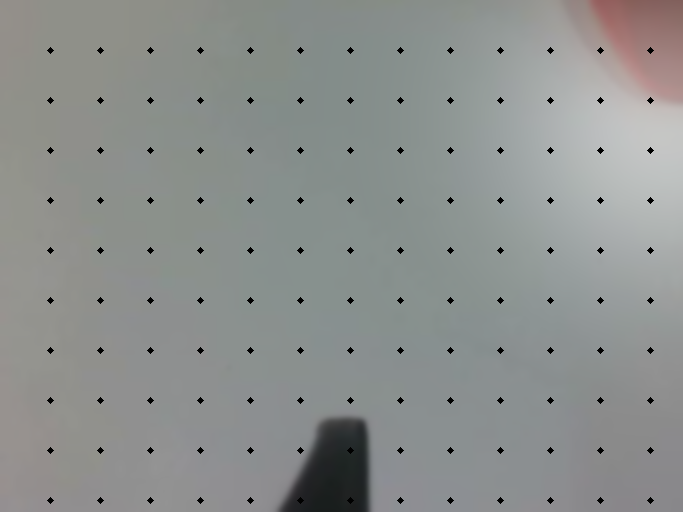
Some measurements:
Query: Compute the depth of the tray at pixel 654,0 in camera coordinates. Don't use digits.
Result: Sixty-five centimetres
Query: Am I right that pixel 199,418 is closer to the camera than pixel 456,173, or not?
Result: Yes
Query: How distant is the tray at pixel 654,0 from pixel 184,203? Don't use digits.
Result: Thirty-eight centimetres
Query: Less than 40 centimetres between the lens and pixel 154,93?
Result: No
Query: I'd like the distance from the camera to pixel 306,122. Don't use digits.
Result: Fifty-seven centimetres
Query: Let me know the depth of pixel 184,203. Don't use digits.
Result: Fifty-two centimetres
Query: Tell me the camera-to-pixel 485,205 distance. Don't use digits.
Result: Fifty-three centimetres
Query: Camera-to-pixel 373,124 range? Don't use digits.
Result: Fifty-seven centimetres
